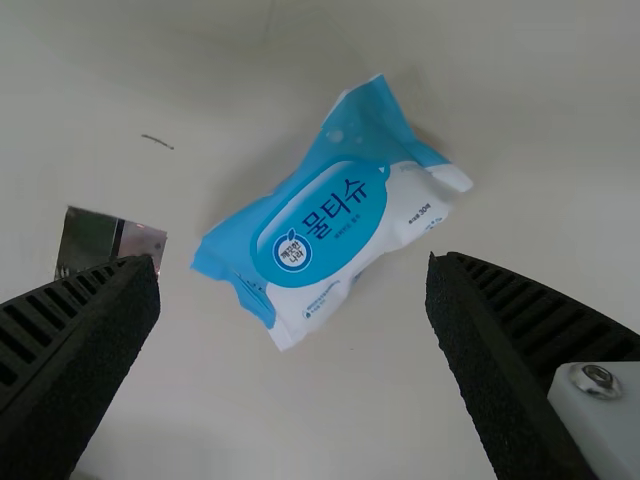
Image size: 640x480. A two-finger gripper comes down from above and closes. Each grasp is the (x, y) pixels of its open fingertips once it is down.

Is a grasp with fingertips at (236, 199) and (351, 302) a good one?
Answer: Yes

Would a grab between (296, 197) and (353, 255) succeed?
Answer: No

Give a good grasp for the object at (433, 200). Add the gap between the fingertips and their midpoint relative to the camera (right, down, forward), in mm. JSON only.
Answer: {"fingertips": [[276, 167], [379, 280]], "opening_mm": 88, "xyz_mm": [4, -9, 227]}

